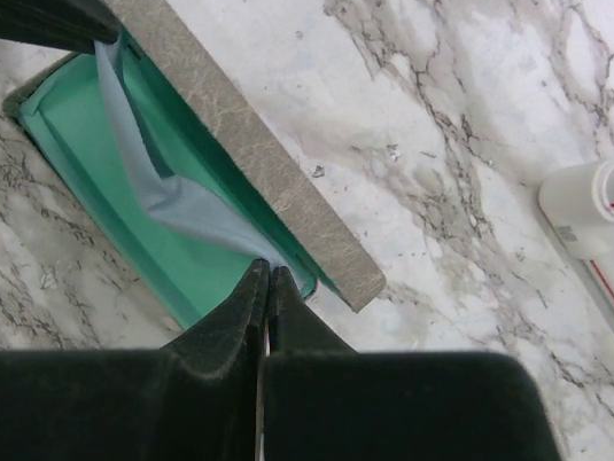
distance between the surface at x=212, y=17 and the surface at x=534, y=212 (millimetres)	214
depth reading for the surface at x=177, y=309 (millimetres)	214
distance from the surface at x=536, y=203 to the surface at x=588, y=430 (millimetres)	142
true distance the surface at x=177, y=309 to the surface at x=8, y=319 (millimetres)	82
